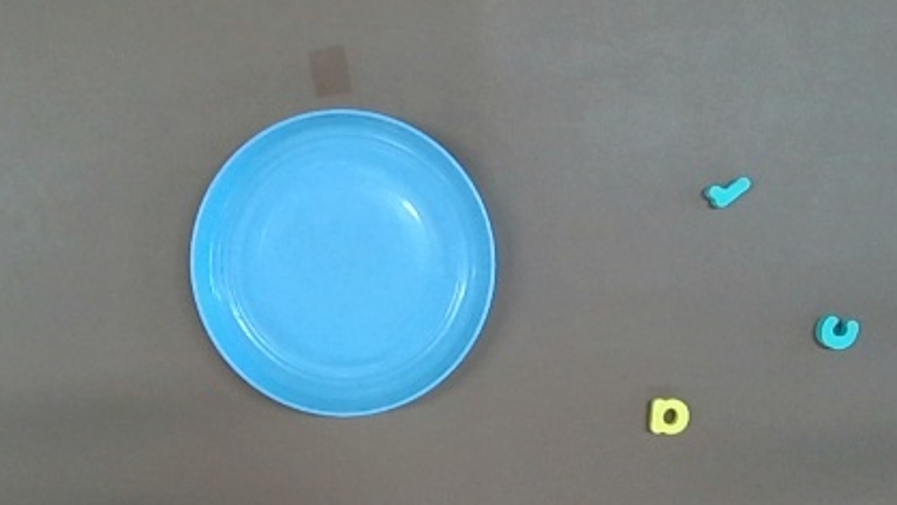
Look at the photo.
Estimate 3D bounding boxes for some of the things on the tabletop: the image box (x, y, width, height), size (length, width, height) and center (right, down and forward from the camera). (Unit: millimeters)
blue plate: [191, 109, 304, 308]; [194, 192, 18]; [-69, 9, 551] mm

